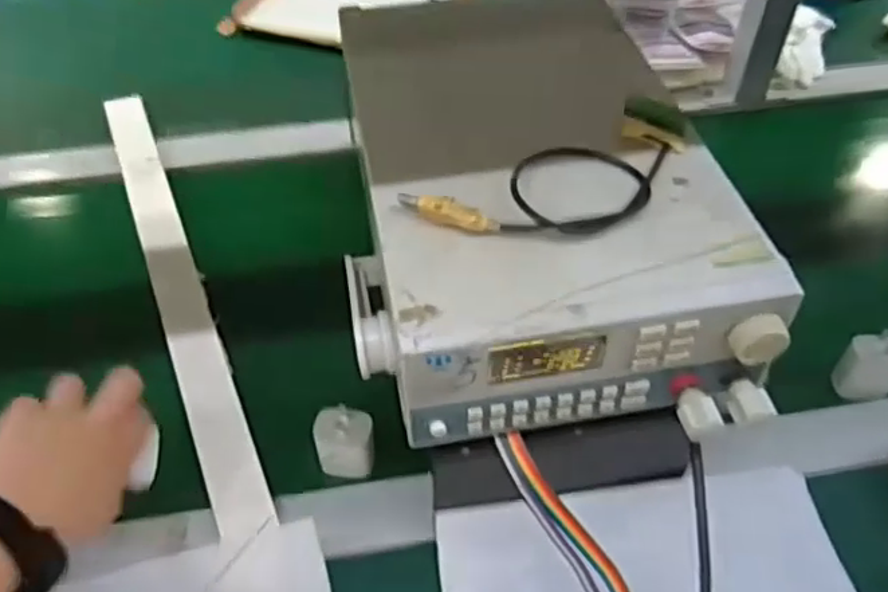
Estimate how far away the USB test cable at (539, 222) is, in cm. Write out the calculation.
Edges: (421, 219), (681, 127)
True size ≈ 16.3 cm
Apparent size = sqrt((681 - 421)^2 + (219 - 127)^2) = 276 px
Focal length ≈ 770 px
Distance from the camera = focal length * true size / apparent size = 770 * 16.3 / 276 = 45.5 cm
